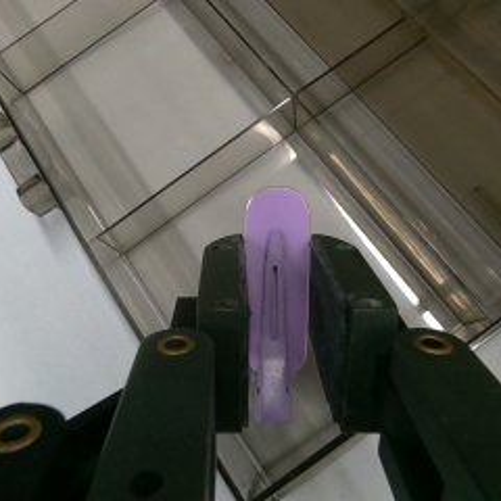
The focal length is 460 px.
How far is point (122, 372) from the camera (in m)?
0.126
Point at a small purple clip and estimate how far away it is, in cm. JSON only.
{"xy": [276, 213], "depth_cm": 9.4}
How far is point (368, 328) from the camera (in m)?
0.072
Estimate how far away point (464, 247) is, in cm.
12.2
